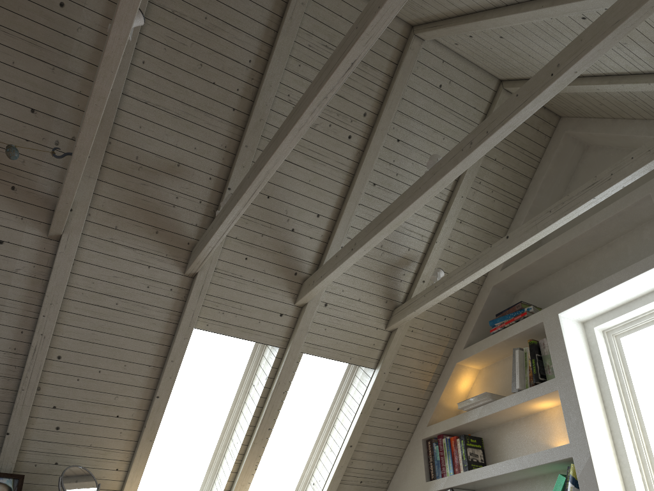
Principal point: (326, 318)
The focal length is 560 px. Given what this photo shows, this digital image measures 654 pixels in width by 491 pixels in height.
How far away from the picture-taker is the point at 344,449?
342 centimetres

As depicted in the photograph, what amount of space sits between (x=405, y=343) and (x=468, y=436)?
66 cm

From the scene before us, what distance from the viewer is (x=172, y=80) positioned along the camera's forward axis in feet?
7.75

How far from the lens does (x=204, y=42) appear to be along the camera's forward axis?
7.73ft

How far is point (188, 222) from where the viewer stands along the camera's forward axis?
260cm

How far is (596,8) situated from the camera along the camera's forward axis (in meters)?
1.79

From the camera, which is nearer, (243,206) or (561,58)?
(561,58)

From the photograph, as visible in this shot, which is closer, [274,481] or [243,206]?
[243,206]

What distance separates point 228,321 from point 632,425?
205 centimetres

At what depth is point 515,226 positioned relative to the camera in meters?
3.30

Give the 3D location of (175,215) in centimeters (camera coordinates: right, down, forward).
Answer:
(-69, -47, 257)

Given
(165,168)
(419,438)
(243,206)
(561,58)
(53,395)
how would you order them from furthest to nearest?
1. (419,438)
2. (53,395)
3. (165,168)
4. (243,206)
5. (561,58)

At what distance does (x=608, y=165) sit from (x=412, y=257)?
1175 mm

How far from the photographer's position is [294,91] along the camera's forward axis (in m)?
2.57

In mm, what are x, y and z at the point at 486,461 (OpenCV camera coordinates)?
(947, 851, 3339)

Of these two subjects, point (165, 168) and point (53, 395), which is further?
point (53, 395)

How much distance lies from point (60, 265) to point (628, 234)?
274 cm

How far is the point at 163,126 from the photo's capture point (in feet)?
7.92

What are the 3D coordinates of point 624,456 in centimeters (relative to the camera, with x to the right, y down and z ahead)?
(140, 65, 264)

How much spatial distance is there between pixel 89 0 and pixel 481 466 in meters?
2.98

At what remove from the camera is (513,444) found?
3201mm

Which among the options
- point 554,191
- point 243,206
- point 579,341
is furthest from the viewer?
point 554,191

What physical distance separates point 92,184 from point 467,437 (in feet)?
7.89
